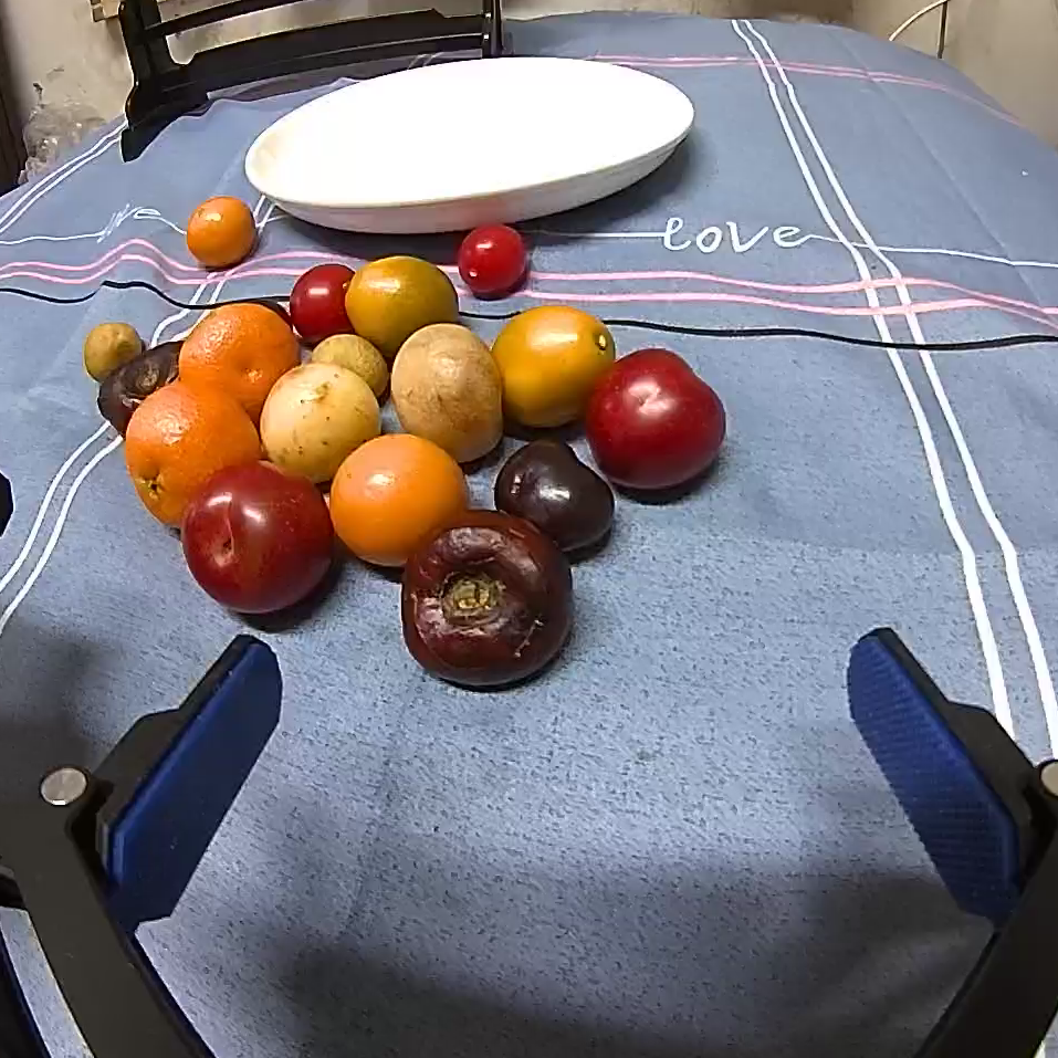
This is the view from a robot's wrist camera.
<question>From the camera, how far is the white plate @ (x=494, y=138) (cm)? Answer in a sentence.</question>
<answer>In camera coordinates, the white plate @ (x=494, y=138) has a depth of 39.1 cm.</answer>
<question>Do you know how wide the fruit @ (x=488, y=583) is (cm)? Answer in a sentence.</question>
<answer>A grasp on the fruit @ (x=488, y=583) requires a jaw opening of about 4.0 cm.</answer>
